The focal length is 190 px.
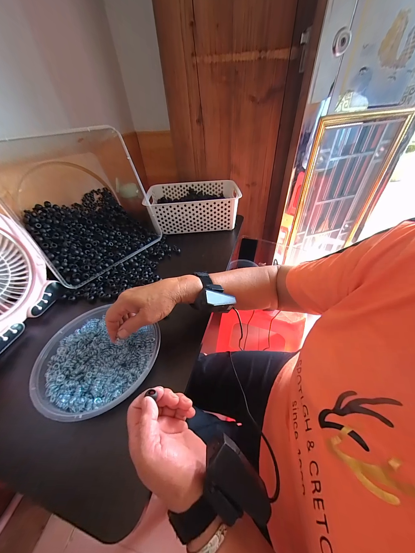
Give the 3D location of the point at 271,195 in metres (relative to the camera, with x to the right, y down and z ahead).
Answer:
(0.283, -0.357, 0.855)

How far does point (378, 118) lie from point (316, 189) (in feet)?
0.824

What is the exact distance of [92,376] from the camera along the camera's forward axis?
0.295 m

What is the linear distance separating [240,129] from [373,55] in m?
0.370

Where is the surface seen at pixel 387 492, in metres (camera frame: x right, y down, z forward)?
(0.127, 0.153, 0.137)

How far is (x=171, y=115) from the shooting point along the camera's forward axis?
65.0 cm

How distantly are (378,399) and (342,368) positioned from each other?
3.8 centimetres

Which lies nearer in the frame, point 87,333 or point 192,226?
point 87,333

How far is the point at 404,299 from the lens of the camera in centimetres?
17.9

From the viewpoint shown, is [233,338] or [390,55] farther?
[233,338]

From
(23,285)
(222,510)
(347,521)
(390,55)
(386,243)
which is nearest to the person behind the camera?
(347,521)

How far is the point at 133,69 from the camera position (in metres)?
0.759

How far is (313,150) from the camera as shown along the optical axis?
64.4 cm

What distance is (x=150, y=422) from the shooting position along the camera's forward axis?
20.9 cm

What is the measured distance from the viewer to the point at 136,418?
232 mm

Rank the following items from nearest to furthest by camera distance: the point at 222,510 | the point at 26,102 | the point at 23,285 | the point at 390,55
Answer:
the point at 222,510, the point at 23,285, the point at 390,55, the point at 26,102

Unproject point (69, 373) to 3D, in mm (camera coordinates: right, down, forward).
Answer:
(-210, 147, 295)

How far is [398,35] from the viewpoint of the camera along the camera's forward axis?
0.497m

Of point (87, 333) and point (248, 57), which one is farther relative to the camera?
point (248, 57)

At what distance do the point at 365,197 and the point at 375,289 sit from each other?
2.958 feet

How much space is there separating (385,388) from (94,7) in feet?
3.944

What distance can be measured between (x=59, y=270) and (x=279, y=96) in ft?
2.638

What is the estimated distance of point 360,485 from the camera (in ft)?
0.495
